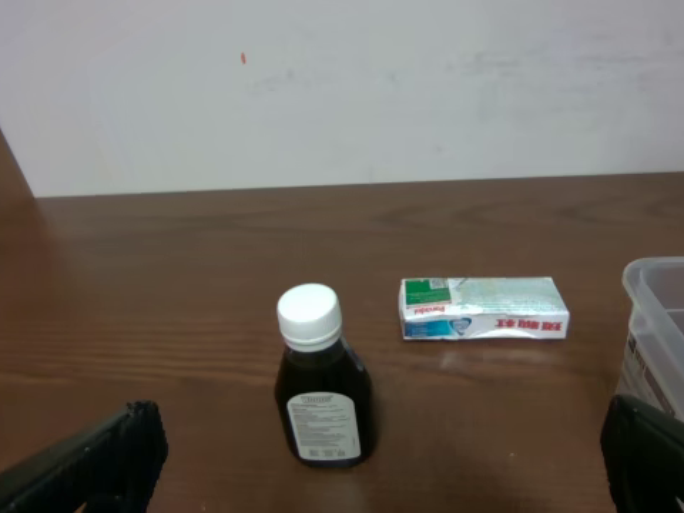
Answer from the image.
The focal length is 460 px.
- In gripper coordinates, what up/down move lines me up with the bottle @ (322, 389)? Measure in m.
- The gripper should go 0.091 m down.
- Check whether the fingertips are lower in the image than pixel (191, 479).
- No.
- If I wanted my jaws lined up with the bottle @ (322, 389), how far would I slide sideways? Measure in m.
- Something like 0.025 m left.
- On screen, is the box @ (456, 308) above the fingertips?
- Yes.
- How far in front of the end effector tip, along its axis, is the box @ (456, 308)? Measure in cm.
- The box @ (456, 308) is 21.4 cm ahead.
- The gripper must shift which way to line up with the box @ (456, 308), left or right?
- My answer: right.
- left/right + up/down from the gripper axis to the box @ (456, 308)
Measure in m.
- It's 0.061 m right and 0.109 m down.
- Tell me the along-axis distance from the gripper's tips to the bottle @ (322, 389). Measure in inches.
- Something like 4.3 in.
